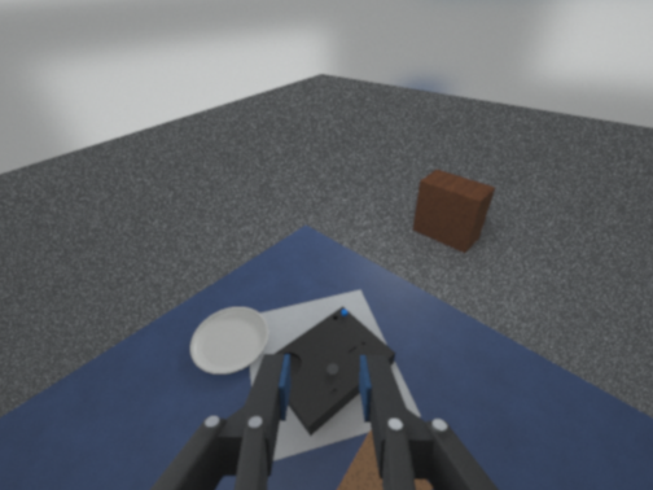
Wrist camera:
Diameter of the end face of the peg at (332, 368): 2.0 cm
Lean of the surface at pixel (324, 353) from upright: 90 deg
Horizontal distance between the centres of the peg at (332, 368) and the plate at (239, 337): 22.5 cm
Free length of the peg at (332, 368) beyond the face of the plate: 0.7 cm
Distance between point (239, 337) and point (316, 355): 18.0 cm
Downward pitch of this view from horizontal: 40 deg
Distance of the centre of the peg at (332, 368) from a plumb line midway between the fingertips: 21.3 cm
